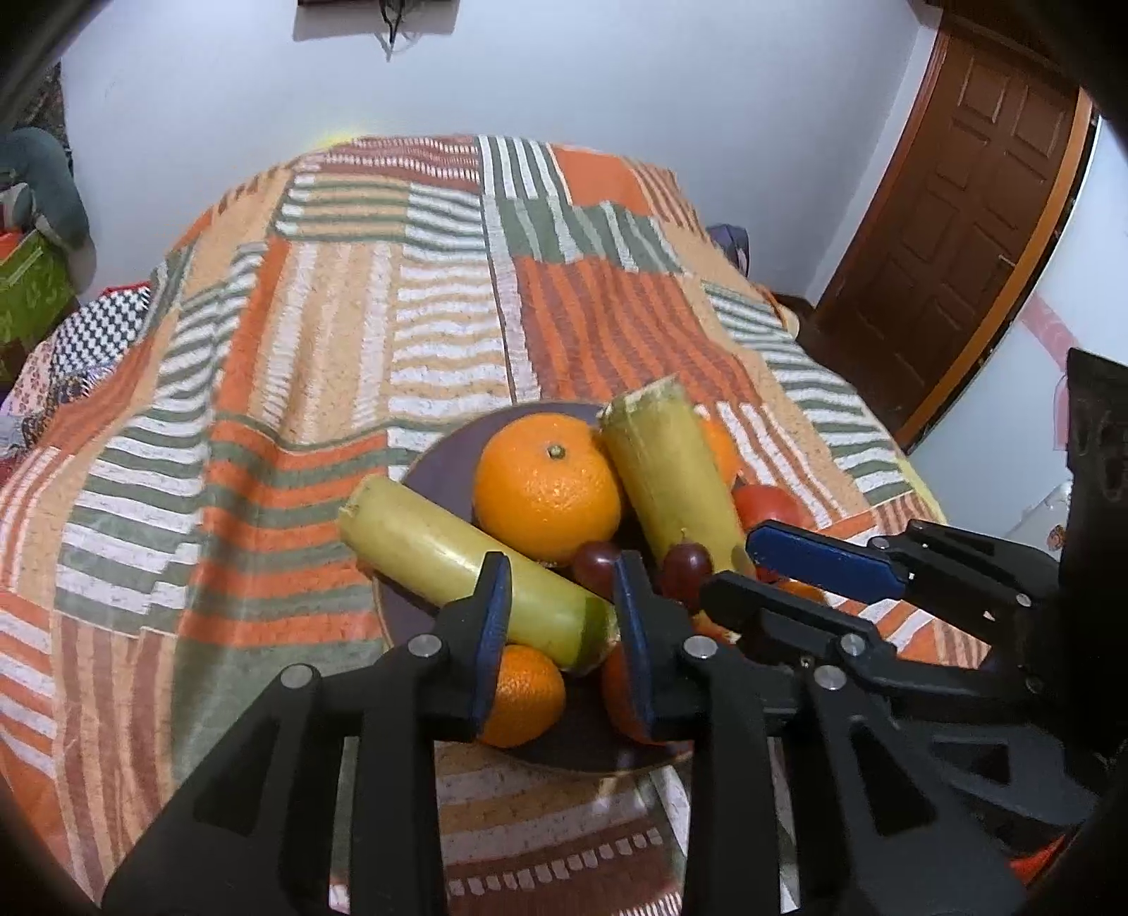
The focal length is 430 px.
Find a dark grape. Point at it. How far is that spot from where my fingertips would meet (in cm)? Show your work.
Where the fingertips would meet: at (564, 567), depth ≈ 13.1 cm
Dark grape: at (593, 564), depth ≈ 15.9 cm
Forward = object depth - fingertip depth = 15.9 - 13.1 = 2.8 cm
Right of the fingertips ≈ 1.1 cm
Down from the fingertips ≈ 0.7 cm
Distance = √(forward² + right² + down²) = √(2.8² + 1.1² + 0.7²) = 3.1 cm
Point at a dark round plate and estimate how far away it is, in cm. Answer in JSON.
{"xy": [581, 742], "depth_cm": 13.5}
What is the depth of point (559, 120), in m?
0.97
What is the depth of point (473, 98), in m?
0.84
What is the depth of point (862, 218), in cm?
146.9
